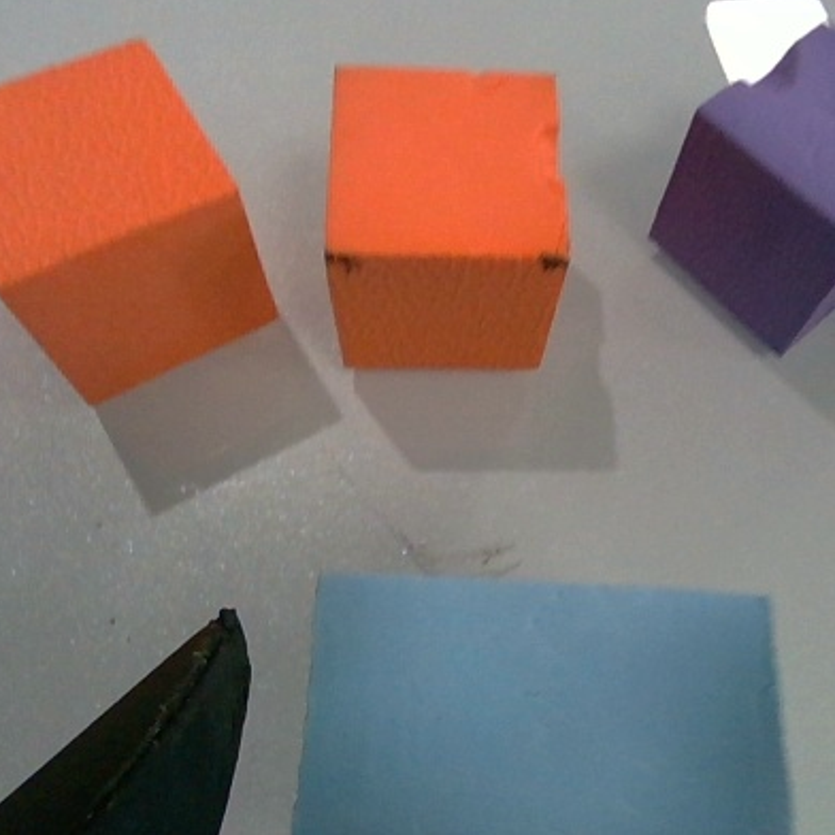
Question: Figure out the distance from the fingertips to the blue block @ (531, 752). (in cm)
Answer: Distance is 1.9 cm.

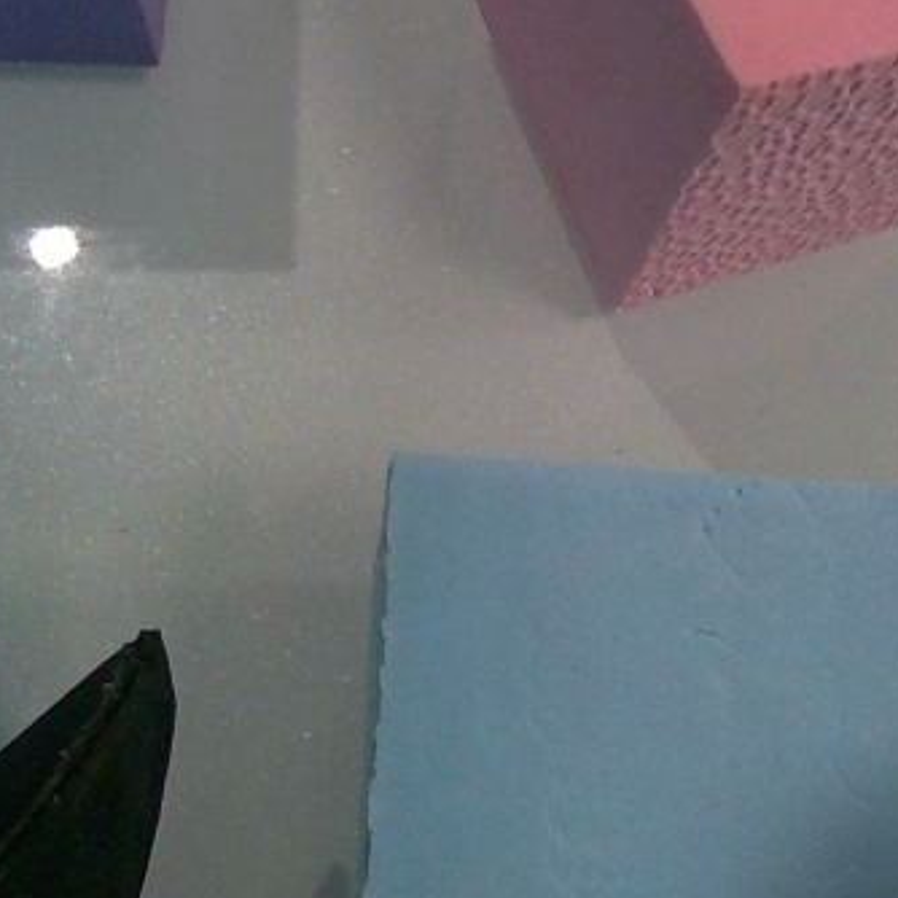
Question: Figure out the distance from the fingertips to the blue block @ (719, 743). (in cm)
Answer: Distance is 1.8 cm.

